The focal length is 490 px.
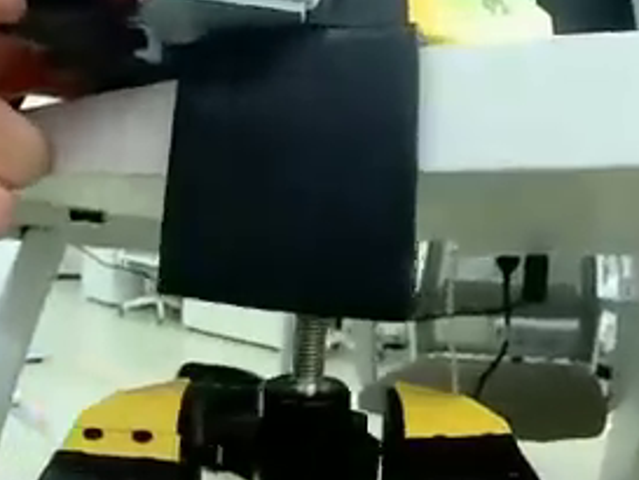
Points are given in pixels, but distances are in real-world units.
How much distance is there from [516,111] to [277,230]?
0.047 meters

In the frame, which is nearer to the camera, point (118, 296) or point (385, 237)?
point (385, 237)

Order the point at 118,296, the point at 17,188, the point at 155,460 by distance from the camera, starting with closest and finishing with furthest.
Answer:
the point at 155,460
the point at 17,188
the point at 118,296

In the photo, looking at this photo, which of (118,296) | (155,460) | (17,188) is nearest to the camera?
(155,460)

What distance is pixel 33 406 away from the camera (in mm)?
1579

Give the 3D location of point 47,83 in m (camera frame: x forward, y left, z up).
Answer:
(0.129, 0.083, 0.045)

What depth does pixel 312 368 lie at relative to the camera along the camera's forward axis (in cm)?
11.1

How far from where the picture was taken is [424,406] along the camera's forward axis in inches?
3.80

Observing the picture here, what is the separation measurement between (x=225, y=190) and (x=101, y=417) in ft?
0.170

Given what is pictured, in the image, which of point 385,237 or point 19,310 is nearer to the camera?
point 385,237

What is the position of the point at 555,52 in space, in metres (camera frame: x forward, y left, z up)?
(0.076, -0.043, 0.031)

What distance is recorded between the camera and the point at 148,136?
11.6 centimetres

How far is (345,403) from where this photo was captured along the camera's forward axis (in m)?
0.107

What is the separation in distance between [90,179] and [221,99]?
6.7cm

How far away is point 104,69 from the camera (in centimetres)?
11.5

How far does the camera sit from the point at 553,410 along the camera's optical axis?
843 millimetres

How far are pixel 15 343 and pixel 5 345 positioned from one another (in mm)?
14

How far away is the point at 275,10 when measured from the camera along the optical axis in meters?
0.090

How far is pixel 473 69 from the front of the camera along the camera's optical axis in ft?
0.270

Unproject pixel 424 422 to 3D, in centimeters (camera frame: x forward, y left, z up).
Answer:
(9.1, -2.0, -3.6)

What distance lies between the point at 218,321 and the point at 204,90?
10.512 feet

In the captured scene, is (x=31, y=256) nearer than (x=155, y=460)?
No

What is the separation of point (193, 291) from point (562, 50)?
0.082 metres
